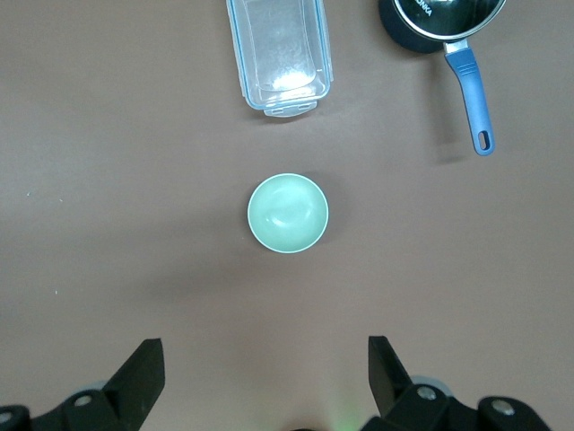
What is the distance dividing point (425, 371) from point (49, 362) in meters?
0.726

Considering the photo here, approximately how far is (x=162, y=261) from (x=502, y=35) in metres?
0.699

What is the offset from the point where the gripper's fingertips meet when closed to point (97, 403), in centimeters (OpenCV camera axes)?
(-4.7, -0.4, -6.1)

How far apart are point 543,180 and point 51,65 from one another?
2.844ft

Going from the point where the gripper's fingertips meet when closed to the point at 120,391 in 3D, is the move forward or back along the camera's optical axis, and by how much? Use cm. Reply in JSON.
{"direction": "back", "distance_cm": 5.0}

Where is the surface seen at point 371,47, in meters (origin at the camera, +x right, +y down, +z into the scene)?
(0.136, -0.280, 0.570)

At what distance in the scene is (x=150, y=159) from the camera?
23.77 inches

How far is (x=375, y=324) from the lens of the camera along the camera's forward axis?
0.648m

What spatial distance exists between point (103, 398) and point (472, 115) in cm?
54.6

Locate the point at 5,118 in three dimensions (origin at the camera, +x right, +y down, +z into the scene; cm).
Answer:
(-48.9, -17.1, 59.4)

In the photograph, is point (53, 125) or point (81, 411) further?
point (53, 125)

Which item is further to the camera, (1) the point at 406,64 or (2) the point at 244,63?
(1) the point at 406,64

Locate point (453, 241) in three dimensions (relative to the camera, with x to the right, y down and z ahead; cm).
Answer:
(29.5, 4.3, 62.2)

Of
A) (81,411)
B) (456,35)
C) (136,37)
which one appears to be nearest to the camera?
(81,411)

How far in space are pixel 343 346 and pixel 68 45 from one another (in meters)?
0.714

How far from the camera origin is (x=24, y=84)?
1.916ft

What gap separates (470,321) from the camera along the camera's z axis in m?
0.645

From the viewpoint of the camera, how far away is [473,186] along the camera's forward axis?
0.606m

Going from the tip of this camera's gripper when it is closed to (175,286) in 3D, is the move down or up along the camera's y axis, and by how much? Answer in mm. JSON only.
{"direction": "down", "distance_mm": 70}

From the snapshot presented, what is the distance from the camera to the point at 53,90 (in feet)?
1.920

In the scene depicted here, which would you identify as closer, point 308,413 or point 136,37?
point 136,37

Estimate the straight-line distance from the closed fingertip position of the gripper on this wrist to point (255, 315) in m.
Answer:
0.504

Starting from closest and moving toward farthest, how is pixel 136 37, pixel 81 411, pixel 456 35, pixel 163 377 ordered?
1. pixel 81 411
2. pixel 163 377
3. pixel 456 35
4. pixel 136 37

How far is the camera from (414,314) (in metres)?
0.644

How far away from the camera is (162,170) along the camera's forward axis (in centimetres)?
60.7

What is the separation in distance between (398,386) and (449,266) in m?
0.578

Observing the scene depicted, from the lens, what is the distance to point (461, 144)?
59.4 centimetres
